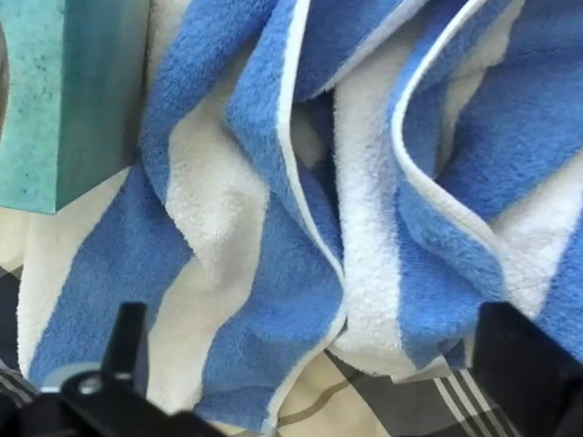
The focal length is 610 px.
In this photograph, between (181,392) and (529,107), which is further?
(181,392)

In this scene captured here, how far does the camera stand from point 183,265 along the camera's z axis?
1.226ft

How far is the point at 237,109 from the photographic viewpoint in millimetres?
313

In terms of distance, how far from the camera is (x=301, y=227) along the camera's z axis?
335 mm

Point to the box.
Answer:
(32, 110)

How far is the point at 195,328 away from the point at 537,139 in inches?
9.22

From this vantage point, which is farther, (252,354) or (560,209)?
(252,354)

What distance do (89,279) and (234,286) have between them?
94 mm

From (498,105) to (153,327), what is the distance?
249 mm

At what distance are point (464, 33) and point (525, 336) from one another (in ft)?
0.58

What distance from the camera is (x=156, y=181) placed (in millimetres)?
339

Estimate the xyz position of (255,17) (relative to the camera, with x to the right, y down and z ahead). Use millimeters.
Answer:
(-18, -95, 296)

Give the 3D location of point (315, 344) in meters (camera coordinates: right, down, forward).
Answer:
(0.014, 0.080, 0.391)

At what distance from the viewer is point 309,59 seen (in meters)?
0.32

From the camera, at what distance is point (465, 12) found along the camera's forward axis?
0.903 feet

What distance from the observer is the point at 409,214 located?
0.31 m

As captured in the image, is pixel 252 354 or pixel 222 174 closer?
pixel 222 174

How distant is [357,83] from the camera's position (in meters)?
0.33
